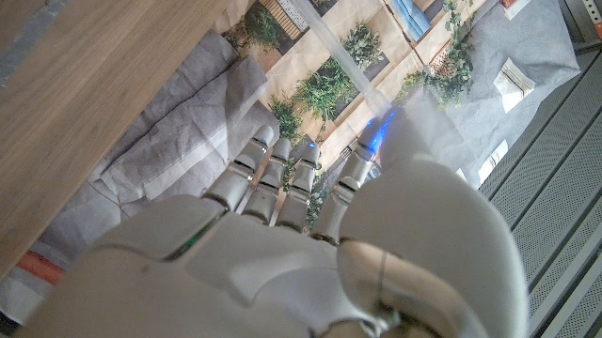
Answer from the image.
[request] Tell which is farther away: pixel column 83, row 72 or pixel column 541, row 250.
(1) pixel column 83, row 72
(2) pixel column 541, row 250
[reply] 2
[request] Tell which is farther away: pixel column 309, row 114 or pixel column 137, row 47.
(1) pixel column 137, row 47
(2) pixel column 309, row 114
[reply] 2
[request] distance from camera to pixel column 219, row 97?
(1) 20.0 inches
(2) 12.8 inches
[reply] 1
[request] Give me the direct distance from pixel column 327, row 92 to pixel column 309, row 114.
(1) 2.7 inches
(2) 4.6 inches
[reply] 1
